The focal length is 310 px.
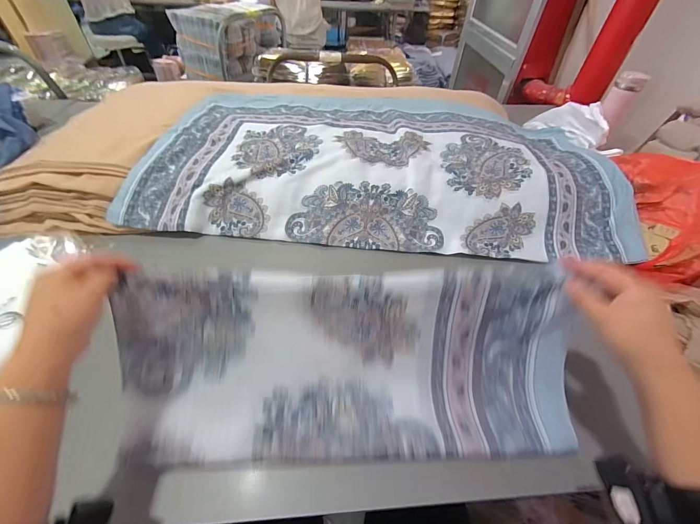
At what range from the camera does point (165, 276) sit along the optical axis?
0.346 metres

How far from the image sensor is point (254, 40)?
5.329 ft

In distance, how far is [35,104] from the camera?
903 mm

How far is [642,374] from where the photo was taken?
28.8 cm

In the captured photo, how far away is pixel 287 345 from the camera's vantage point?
0.406 meters

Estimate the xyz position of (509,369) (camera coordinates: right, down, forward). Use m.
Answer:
(0.214, 0.145, 0.413)

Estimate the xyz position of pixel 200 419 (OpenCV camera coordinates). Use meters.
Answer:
(-0.185, 0.195, 0.379)

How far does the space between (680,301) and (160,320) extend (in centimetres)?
79.9

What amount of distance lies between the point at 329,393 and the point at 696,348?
0.572 metres

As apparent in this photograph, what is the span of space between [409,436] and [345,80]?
1.228 m

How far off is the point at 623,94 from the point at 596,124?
3.70 inches

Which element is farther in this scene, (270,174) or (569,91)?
(569,91)

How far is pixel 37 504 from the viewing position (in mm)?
241

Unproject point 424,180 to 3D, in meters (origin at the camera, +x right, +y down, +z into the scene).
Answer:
(0.165, -0.180, 0.677)

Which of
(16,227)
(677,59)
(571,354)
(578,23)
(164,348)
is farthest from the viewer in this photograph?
(677,59)

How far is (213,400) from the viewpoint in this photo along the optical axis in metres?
0.389

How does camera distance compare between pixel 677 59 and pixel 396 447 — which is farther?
pixel 677 59

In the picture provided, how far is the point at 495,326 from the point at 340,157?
1.592ft

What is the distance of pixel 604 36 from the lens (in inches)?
40.93

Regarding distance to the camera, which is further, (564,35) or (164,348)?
(564,35)

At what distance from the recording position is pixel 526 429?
40.1 centimetres

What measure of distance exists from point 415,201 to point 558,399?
16.65 inches

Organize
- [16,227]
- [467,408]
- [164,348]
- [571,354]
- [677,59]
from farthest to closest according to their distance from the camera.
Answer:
[677,59] > [16,227] > [571,354] > [467,408] > [164,348]
